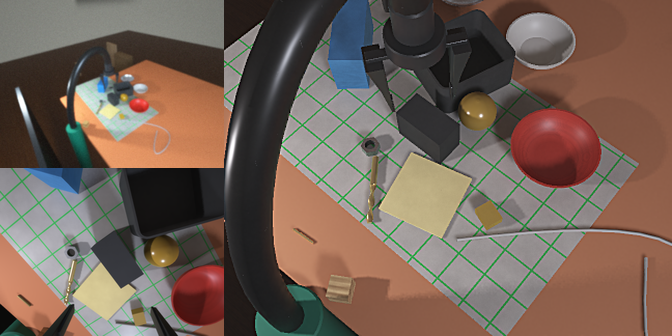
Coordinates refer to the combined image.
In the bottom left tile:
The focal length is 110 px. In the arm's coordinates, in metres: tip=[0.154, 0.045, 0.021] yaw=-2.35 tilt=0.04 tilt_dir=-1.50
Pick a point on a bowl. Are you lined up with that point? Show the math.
Bowl: at (200, 296)
Spot straight below the gripper: (112, 275)
Error right in the image: about 0.205 m
Error up in the image: about -0.071 m
Image right, in the arm's axes = (cos(yaw), sin(yaw)) = (cos(-2.35), sin(-2.35)) = (-0.703, -0.711)
Image up, in the arm's axes = (-sin(yaw), cos(yaw)) = (0.711, -0.703)
Move = error right * image right + error up * image up = 0.205 * (-0.703, -0.711) + (-0.071) * (0.711, -0.703) = (-0.195, -0.096) m
Goal = tip + move = (0.154, 0.045) + (-0.195, -0.096) = (-0.041, -0.051) m
Distance to move = sqrt((-0.195)^2 + (-0.096)^2) = 0.217 m
Lined up (within 0.02 m)? 0.217 >= 0.02, so no
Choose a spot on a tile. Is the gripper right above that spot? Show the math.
Tile: at (103, 293)
Spot straight below the gripper: (112, 275)
Error right in the image: about -0.019 m
Error up in the image: about -0.068 m
Image right, in the arm's axes = (cos(yaw), sin(yaw)) = (cos(-2.35), sin(-2.35)) = (-0.703, -0.711)
Image up, in the arm's axes = (-sin(yaw), cos(yaw)) = (0.711, -0.703)
Move = error right * image right + error up * image up = -0.019 * (-0.703, -0.711) + (-0.068) * (0.711, -0.703) = (-0.035, 0.061) m
Goal = tip + move = (0.154, 0.045) + (-0.035, 0.061) = (0.119, 0.106) m
Distance to move = sqrt((-0.035)^2 + 0.061^2) = 0.070 m
Lined up (within 0.02 m)? 0.070 >= 0.02, so no
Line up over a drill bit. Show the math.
Drill bit: at (70, 280)
Spot straight below the gripper: (112, 275)
Error right in the image: about -0.090 m
Error up in the image: about -0.034 m
Image right, in the arm's axes = (cos(yaw), sin(yaw)) = (cos(-2.35), sin(-2.35)) = (-0.703, -0.711)
Image up, in the arm's axes = (-sin(yaw), cos(yaw)) = (0.711, -0.703)
Move = error right * image right + error up * image up = -0.090 * (-0.703, -0.711) + (-0.034) * (0.711, -0.703) = (0.039, 0.088) m
Goal = tip + move = (0.154, 0.045) + (0.039, 0.088) = (0.193, 0.133) m
Distance to move = sqrt(0.039^2 + 0.088^2) = 0.096 m
Lined up before moving (within 0.02 m)? 0.096 >= 0.02, so no
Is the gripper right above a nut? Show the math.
Nut: at (68, 252)
Spot straight below the gripper: (112, 275)
Error right in the image: about -0.093 m
Error up in the image: about 0.026 m
Image right, in the arm's axes = (cos(yaw), sin(yaw)) = (cos(-2.35), sin(-2.35)) = (-0.703, -0.711)
Image up, in the arm's axes = (-sin(yaw), cos(yaw)) = (0.711, -0.703)
Move = error right * image right + error up * image up = -0.093 * (-0.703, -0.711) + 0.026 * (0.711, -0.703) = (0.084, 0.048) m
Goal = tip + move = (0.154, 0.045) + (0.084, 0.048) = (0.238, 0.093) m
Distance to move = sqrt(0.084^2 + 0.048^2) = 0.097 m
Lined up (within 0.02 m)? 0.097 >= 0.02, so no
